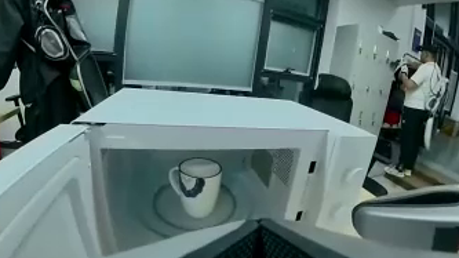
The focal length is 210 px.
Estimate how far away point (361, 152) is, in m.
0.32
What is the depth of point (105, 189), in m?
0.23
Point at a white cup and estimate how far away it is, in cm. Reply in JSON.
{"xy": [196, 180], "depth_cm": 32.8}
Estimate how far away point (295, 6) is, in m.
2.63
